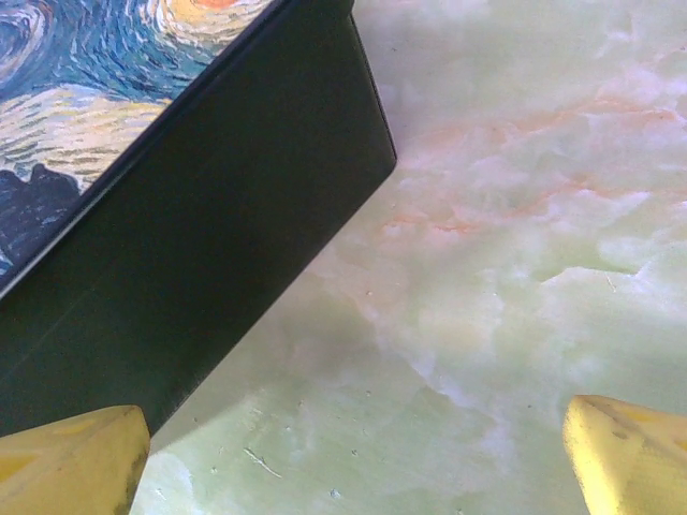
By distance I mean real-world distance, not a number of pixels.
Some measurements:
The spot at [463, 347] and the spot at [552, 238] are 4.7 centimetres apart.
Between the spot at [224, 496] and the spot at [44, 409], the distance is 6.4 centimetres.
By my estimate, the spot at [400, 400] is 13.4 centimetres from the camera.
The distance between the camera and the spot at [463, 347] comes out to 13.4 centimetres.
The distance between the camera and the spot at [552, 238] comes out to 13.8 centimetres.
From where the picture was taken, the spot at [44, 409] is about 10.7 centimetres away.
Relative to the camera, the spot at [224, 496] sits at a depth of 13.9 centimetres.
